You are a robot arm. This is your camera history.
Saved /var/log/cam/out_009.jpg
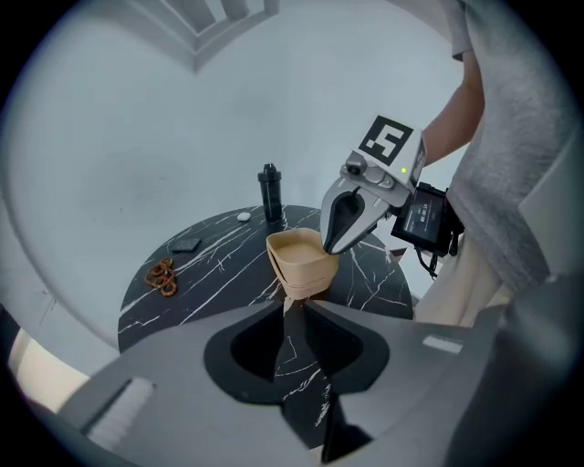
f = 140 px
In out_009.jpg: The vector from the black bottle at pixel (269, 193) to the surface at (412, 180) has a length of 43.9 cm.
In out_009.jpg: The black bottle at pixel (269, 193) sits 49.5 cm from the camera.
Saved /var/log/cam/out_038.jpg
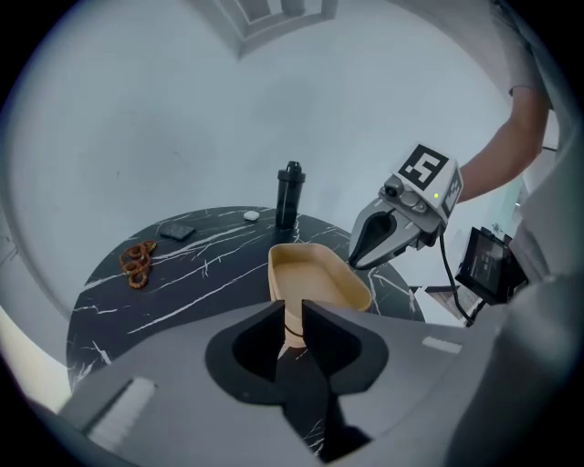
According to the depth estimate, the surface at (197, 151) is 48.9 cm from the camera.
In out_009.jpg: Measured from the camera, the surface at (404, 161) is 11.1 cm away.
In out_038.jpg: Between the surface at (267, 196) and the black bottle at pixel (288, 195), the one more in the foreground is the black bottle at pixel (288, 195).
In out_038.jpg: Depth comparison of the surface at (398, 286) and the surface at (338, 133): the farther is the surface at (338, 133).
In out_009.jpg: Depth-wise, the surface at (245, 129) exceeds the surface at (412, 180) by 53.5 cm.
